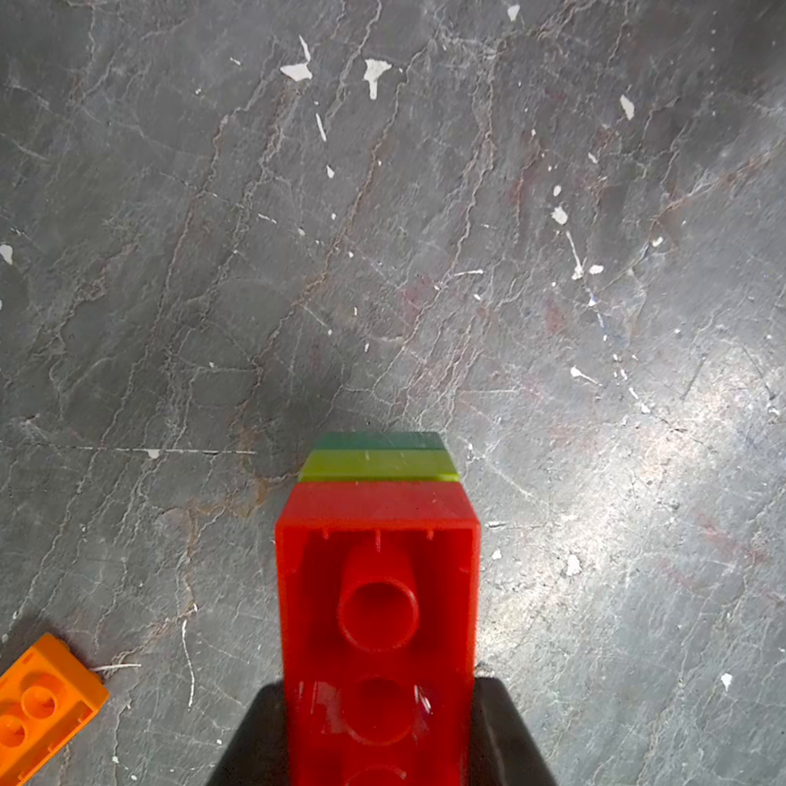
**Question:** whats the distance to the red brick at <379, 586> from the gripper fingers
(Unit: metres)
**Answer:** Approximately 0.029 m.

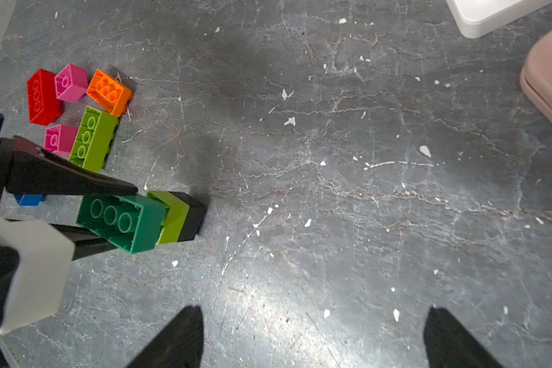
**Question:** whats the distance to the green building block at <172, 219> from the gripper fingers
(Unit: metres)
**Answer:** Approximately 0.201 m.

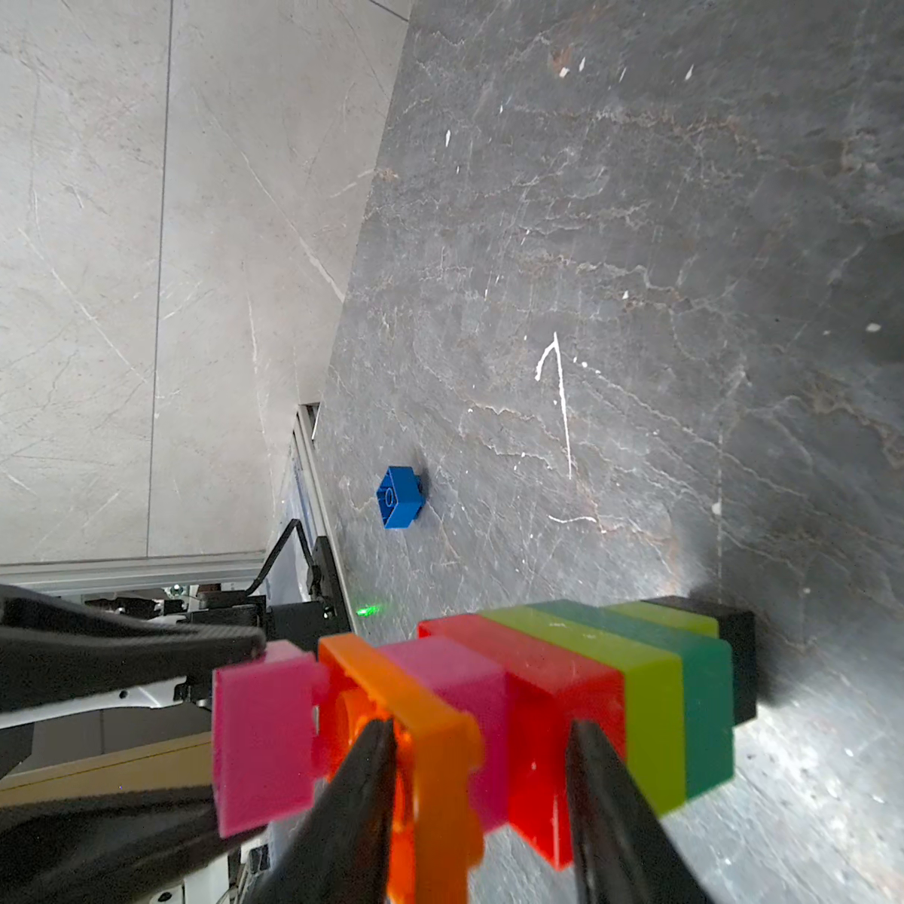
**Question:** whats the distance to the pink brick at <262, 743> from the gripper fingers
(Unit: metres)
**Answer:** Approximately 0.062 m.

